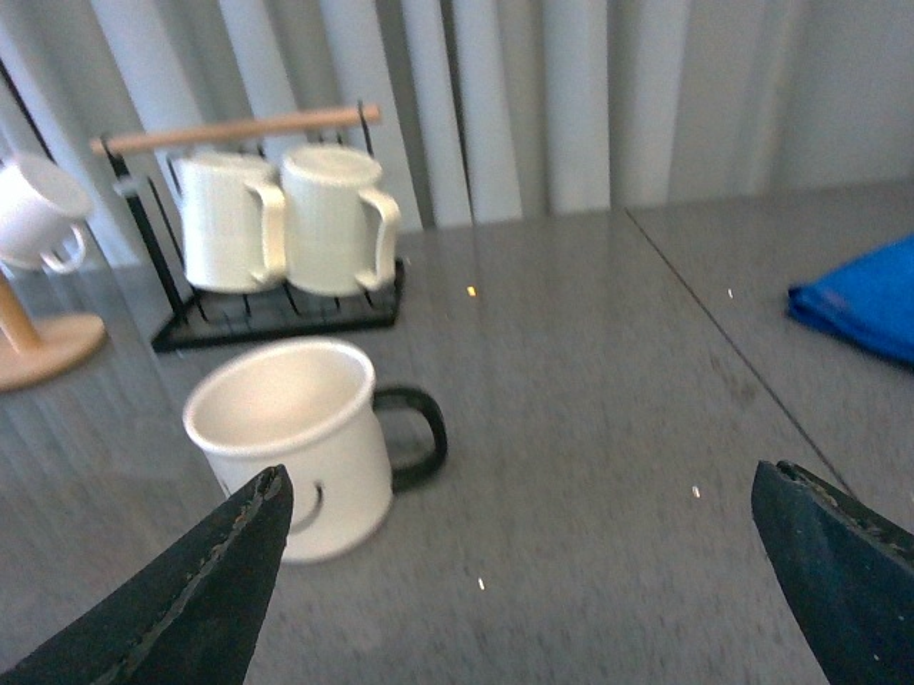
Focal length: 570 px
Operator: Compute the distance along the gripper's forward axis from the finger tips to the blue cloth at pixel (864, 303). Use millimetres. No need to be exact. Tell me briefly.
Robot: That'd be 304 mm.
Operator: left or right for the blue cloth at pixel (864, 303)
Tell me briefly.
Robot: Right!
